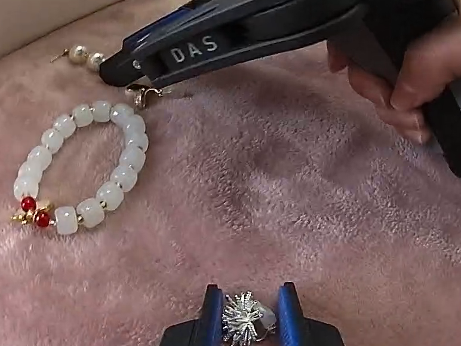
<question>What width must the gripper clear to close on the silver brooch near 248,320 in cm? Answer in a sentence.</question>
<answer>The real width of the silver brooch near 248,320 is roughly 1.7 centimetres.</answer>
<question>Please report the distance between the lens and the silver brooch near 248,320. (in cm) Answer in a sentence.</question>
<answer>The scene depth at the silver brooch near 248,320 is 11.4 centimetres.</answer>
